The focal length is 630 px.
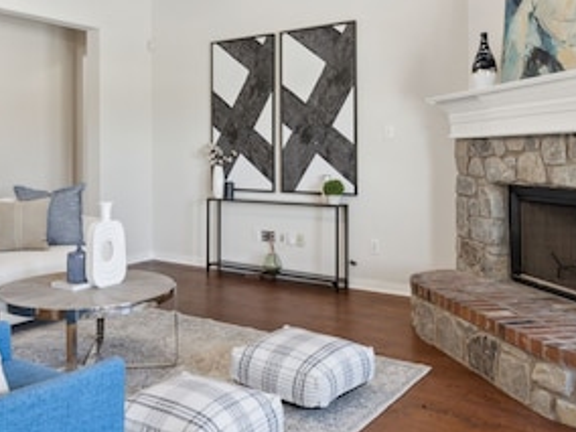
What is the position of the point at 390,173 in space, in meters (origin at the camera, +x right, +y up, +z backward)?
(0.80, 0.37, -5.25)

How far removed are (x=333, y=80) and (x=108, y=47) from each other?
7.43 ft

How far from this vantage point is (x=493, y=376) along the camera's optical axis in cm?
337

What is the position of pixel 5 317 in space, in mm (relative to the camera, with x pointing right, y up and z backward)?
(-1806, -641, -3931)

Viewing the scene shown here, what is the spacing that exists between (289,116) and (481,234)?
81.6 inches

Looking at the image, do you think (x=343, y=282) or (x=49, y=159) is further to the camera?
(x=49, y=159)

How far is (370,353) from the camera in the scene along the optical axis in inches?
129

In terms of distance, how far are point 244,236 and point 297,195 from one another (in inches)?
27.5

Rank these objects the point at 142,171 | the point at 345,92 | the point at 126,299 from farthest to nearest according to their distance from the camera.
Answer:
1. the point at 142,171
2. the point at 345,92
3. the point at 126,299

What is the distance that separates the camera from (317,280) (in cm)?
562

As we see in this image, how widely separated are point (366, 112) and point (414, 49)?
634 mm

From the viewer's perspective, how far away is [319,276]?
5635 mm

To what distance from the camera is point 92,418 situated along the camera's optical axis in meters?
1.77

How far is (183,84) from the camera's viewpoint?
6.24 meters

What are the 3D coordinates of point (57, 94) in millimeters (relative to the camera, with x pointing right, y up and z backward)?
(-2585, 1360, -6710)

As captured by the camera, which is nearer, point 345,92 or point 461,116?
point 461,116

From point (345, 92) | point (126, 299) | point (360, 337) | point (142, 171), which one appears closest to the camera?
point (126, 299)

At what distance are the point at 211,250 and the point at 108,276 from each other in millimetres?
2829

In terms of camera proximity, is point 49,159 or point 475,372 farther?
point 49,159

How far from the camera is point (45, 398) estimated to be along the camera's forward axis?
1.64 metres

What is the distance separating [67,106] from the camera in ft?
22.3

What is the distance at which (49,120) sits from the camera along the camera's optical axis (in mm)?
6661

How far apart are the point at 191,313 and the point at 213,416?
2.27 m
